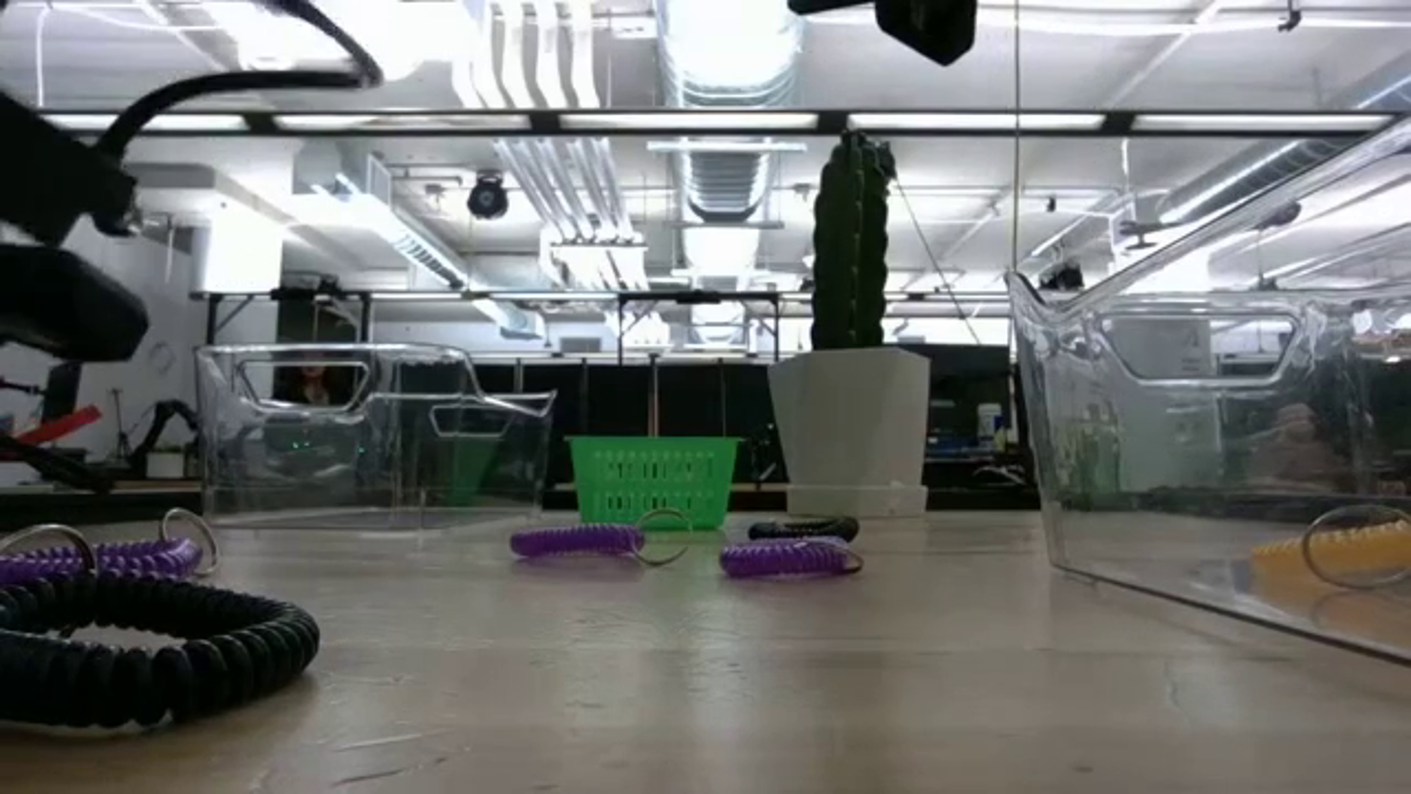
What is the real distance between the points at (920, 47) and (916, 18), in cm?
1.5
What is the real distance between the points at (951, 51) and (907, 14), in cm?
5.2
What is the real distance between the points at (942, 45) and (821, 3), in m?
0.087
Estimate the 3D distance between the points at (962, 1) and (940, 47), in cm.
3.5
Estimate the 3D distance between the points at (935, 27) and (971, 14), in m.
0.032
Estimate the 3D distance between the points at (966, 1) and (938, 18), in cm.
3.6
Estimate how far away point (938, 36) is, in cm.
40.9
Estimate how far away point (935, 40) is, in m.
0.409
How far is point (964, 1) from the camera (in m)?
0.370
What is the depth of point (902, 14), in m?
0.424
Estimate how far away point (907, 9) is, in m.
0.423
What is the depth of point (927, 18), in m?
0.402
